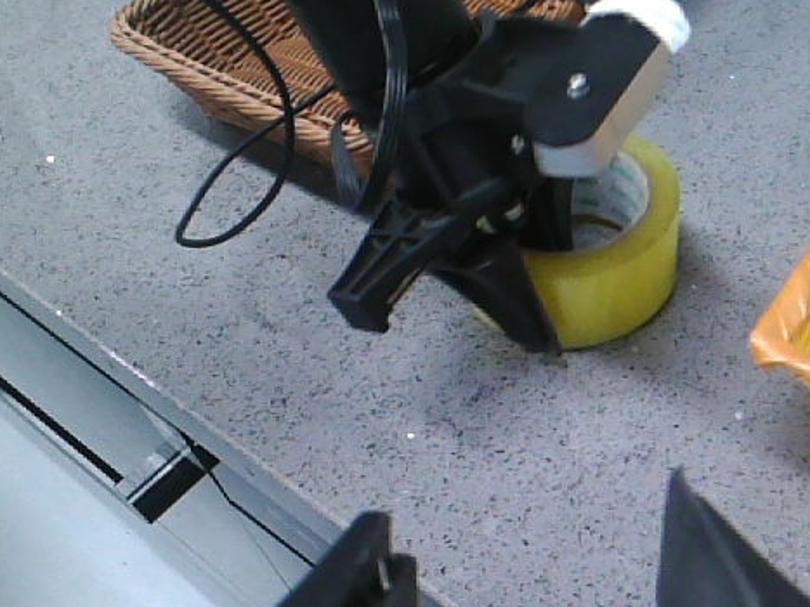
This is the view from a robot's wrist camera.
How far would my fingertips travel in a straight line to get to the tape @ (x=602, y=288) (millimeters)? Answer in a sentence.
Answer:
The distance separating the tape @ (x=602, y=288) from the fingertips is 269 mm.
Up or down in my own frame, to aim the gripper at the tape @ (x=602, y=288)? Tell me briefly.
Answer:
Go down.
